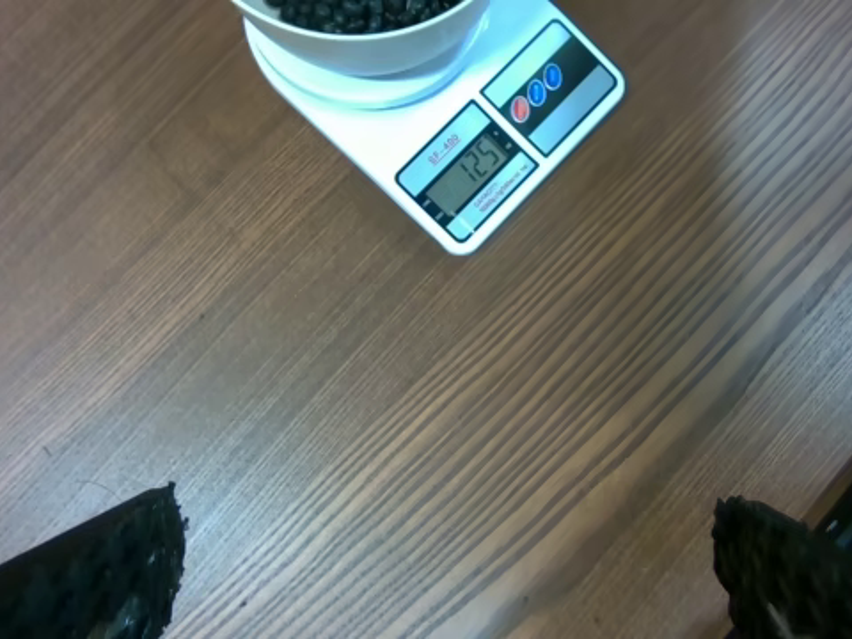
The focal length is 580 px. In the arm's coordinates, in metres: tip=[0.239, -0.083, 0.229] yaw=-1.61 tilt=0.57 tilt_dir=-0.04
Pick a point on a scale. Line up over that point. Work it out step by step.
Scale: at (458, 130)
Where the gripper would land: (461, 426)
Gap right in the picture ≈ -0.003 m
Gap up in the picture ≈ 0.170 m
Picture right, in the arm's axes = (cos(yaw), sin(yaw)) = (cos(-1.61), sin(-1.61)) = (-0.039, -0.999)
Picture up, in the arm's axes = (-sin(yaw), cos(yaw)) = (0.999, -0.039)
Move = gap right × picture right + gap up × picture up = -0.003 × (-0.039, -0.999) + 0.170 × (0.999, -0.039) = (0.170, -0.004) m
Target = tip + move = (0.239, -0.083) + (0.170, -0.004) = (0.409, -0.087) m
Length of the move = √(0.170² + (-0.004)²) = 0.170 m
Already lined up (within 0.02 m)? 0.170 ≥ 0.02, so no
